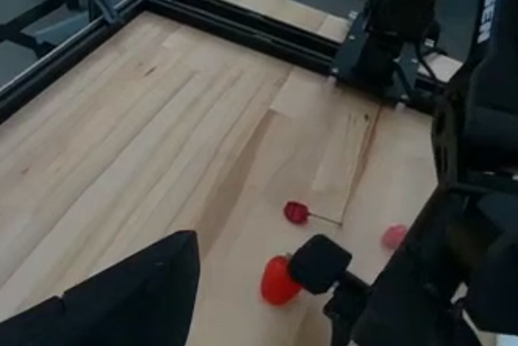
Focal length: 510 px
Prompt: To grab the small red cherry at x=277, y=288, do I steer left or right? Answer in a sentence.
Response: The small red cherry at x=277, y=288 lies to the gripper's left.

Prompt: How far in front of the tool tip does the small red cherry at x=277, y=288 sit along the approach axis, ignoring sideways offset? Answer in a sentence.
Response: Along where the gripper points, the separation between its tips and the small red cherry at x=277, y=288 is 31.1 centimetres.

